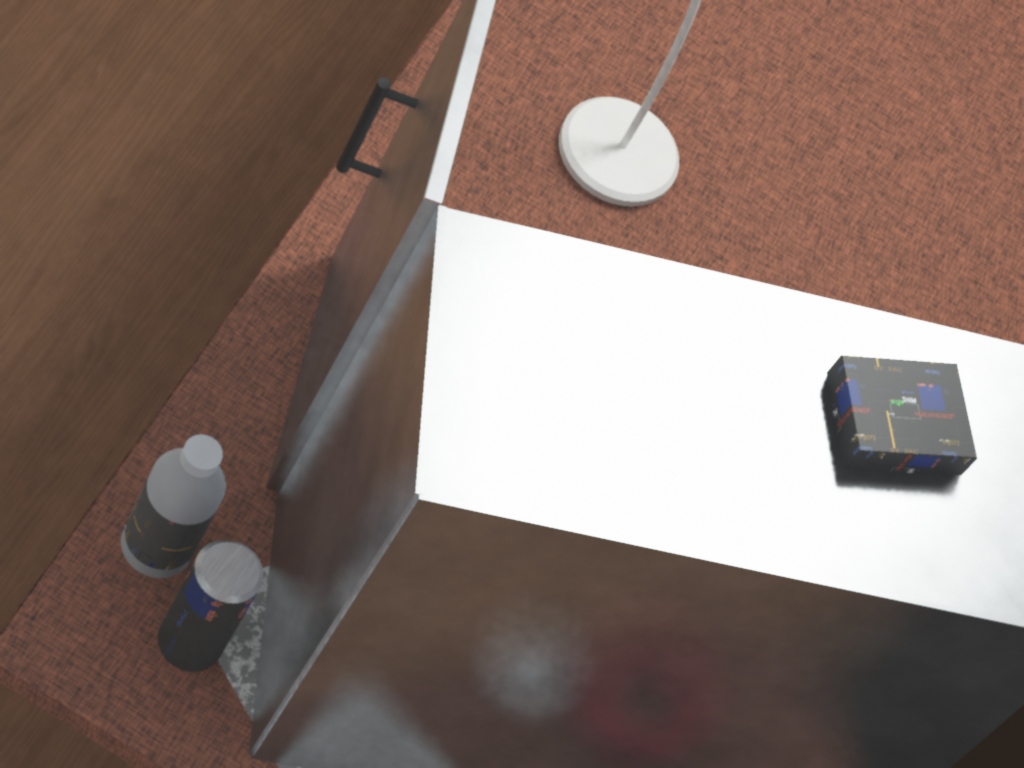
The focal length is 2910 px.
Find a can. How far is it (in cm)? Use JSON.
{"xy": [210, 605], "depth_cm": 218.5}
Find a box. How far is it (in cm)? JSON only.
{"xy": [901, 415], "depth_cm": 203.5}
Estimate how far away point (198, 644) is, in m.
2.239
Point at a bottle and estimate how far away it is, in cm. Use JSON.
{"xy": [175, 508], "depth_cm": 222.3}
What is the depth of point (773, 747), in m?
2.199
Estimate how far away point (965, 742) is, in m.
2.174
